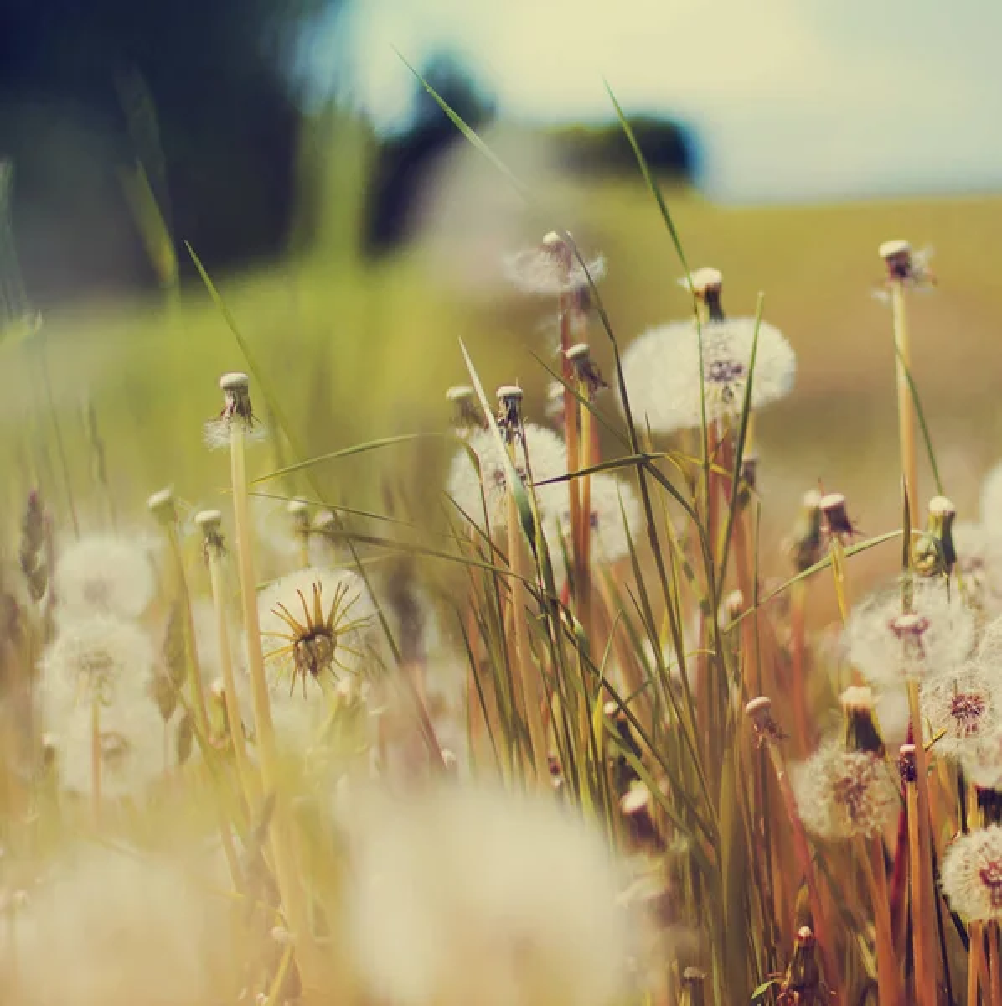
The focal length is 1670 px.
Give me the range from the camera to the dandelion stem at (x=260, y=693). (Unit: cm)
45.0 cm
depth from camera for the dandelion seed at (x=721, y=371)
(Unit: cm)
53.7 cm
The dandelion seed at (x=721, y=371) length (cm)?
5.5 cm
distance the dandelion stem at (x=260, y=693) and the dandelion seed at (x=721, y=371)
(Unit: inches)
7.3 in
